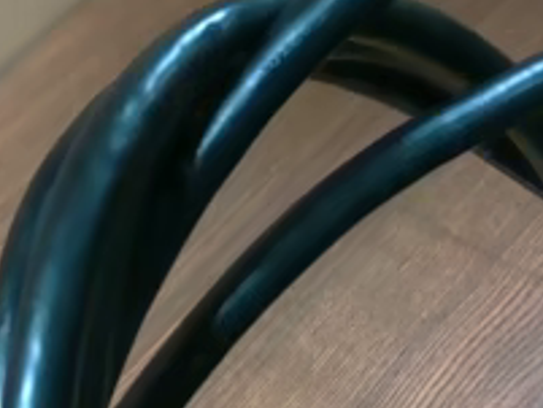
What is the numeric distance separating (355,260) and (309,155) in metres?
0.078

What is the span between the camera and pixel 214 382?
0.410 meters

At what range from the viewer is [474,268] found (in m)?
0.442

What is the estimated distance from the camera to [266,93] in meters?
0.080

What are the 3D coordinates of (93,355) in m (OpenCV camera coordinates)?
(-0.015, 0.013, 0.071)

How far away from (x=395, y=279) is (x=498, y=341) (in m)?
0.054

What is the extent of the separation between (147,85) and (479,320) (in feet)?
1.198

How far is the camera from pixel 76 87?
56.7 cm

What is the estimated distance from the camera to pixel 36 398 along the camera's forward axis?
0.068 meters

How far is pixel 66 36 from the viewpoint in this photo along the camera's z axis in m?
0.607

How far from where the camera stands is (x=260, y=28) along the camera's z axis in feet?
0.266

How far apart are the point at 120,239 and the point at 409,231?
39.6 cm

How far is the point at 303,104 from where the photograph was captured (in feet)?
1.748

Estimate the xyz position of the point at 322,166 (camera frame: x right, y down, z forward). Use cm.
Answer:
(2.5, -2.0, 49.7)

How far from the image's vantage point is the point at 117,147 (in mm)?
75

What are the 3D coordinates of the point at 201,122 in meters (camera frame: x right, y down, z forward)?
(-0.007, -0.007, 0.080)
